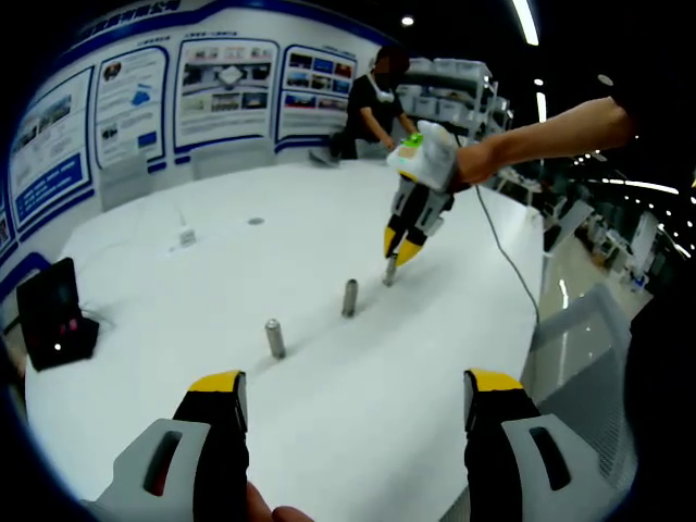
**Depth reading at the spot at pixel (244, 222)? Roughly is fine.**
20 inches

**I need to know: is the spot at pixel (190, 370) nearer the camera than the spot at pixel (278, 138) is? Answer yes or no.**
Yes

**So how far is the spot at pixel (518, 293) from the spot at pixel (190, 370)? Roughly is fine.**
23 inches

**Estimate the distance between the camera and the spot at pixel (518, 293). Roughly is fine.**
16 inches

